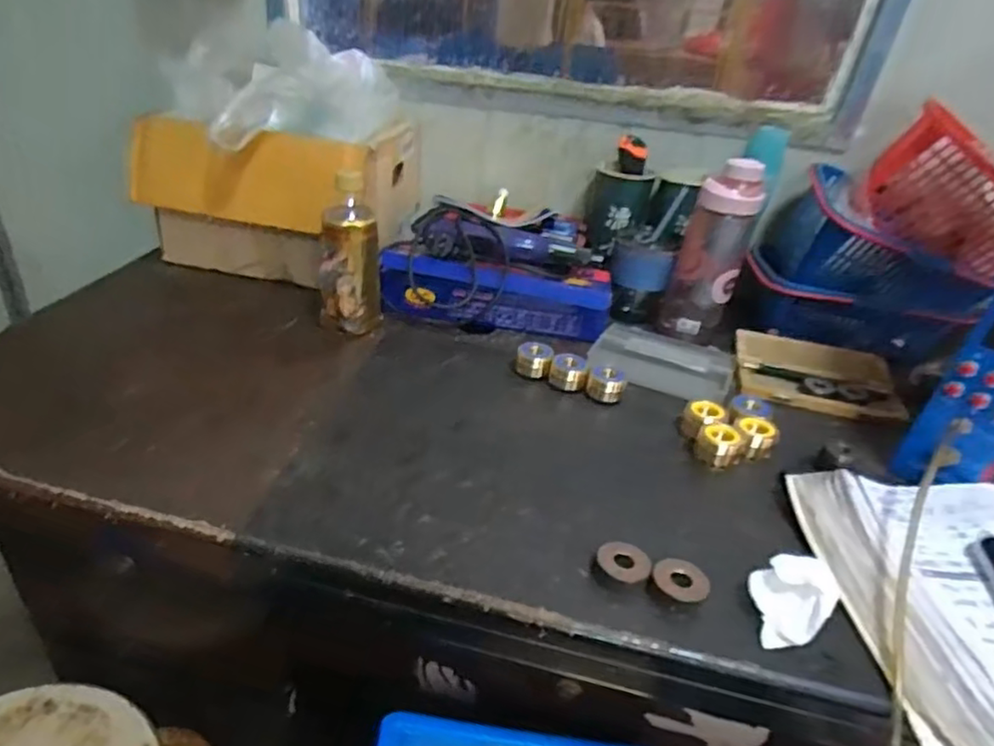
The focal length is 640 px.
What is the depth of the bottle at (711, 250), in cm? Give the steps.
Edges: (748, 158), (684, 339)
Real size ≈ 23.6 cm
Apparent size = √((748 - 684)² + (339 - 158)²) = 192 px
Depth = focal length × real size / apparent size = 640 × 23.6 / 192 = 78.7 cm
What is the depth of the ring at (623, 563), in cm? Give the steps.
Edges: (595, 562), (651, 562)
Real size ≈ 4.4 cm
Apparent size = 651 - 595 = 56 px
Depth = focal length × real size / apparent size = 640 × 4.4 / 56 = 50.3 cm
